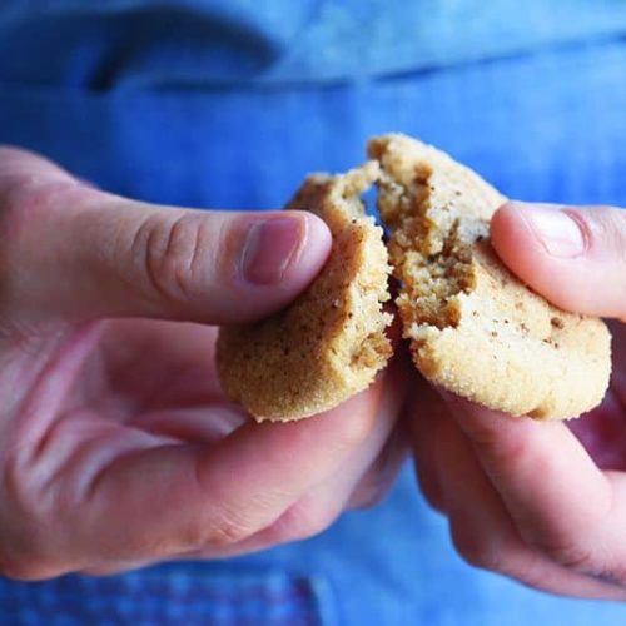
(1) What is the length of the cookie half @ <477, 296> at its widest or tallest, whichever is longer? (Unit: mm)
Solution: ~60 mm
